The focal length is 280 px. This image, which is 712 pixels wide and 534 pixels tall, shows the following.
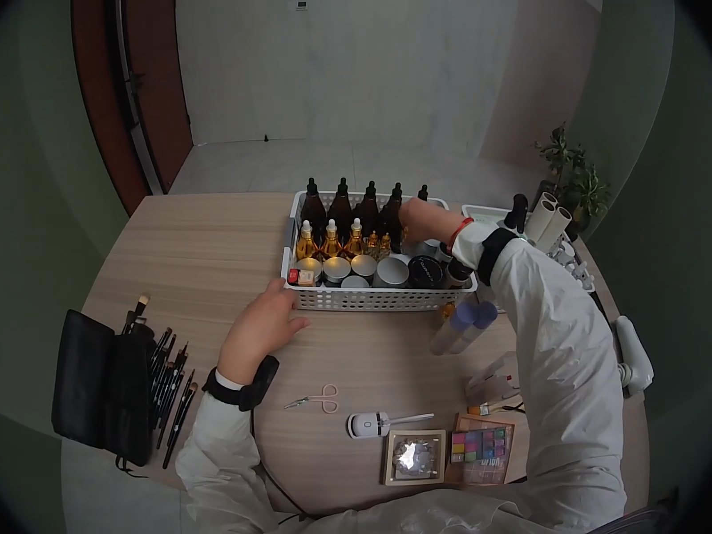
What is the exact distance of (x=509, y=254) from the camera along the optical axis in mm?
268

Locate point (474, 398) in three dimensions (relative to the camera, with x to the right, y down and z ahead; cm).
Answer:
(19.6, 21.7, 38.5)

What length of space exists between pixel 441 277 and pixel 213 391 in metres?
0.386

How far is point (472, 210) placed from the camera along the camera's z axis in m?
0.583

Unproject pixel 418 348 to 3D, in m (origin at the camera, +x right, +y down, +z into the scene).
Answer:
(0.108, 0.140, 0.451)

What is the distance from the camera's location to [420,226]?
0.379 meters

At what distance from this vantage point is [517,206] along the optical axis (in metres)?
0.421

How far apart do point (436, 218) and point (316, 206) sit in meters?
0.269

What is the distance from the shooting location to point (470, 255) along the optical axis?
0.311m

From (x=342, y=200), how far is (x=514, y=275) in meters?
0.376

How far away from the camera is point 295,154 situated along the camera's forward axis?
223.6 cm

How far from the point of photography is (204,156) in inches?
79.39

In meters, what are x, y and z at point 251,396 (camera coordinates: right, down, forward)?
(-0.115, 0.147, 0.267)

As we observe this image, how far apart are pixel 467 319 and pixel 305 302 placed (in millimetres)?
263

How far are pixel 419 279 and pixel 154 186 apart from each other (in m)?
2.105

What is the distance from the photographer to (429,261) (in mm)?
477

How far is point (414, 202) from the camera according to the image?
1.340ft

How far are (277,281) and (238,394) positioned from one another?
16.9 centimetres
